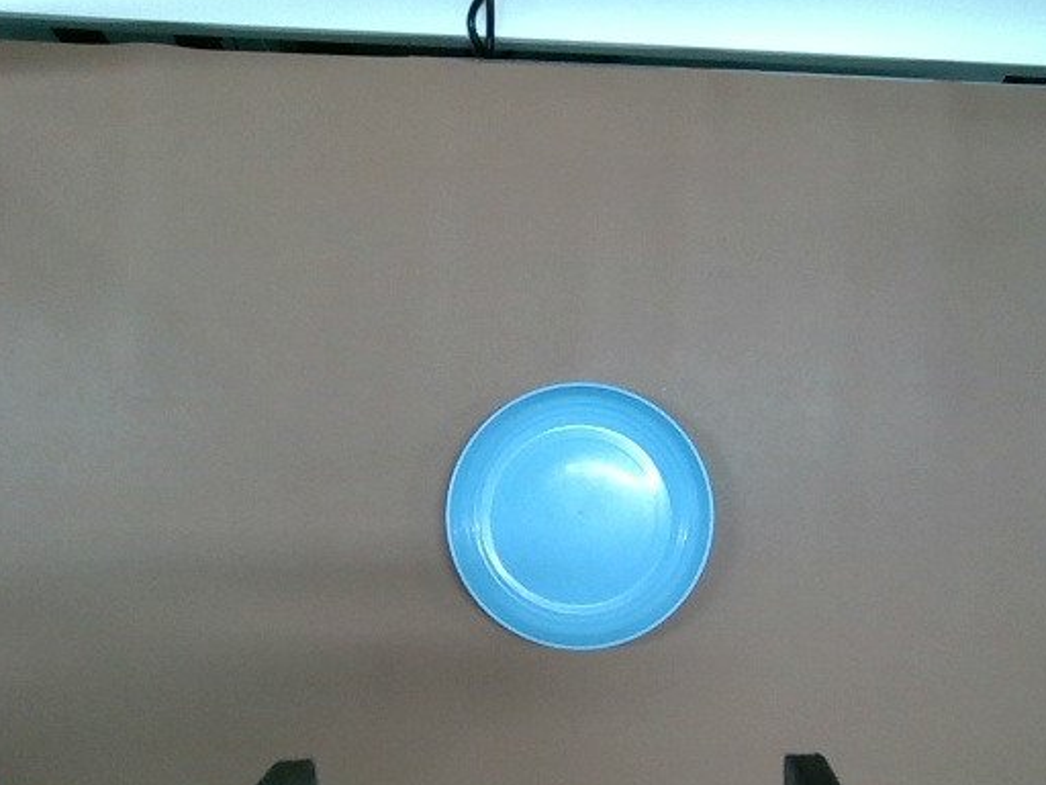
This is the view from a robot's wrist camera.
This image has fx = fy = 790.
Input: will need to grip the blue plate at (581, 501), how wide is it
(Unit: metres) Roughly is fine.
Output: Probably around 0.20 m.
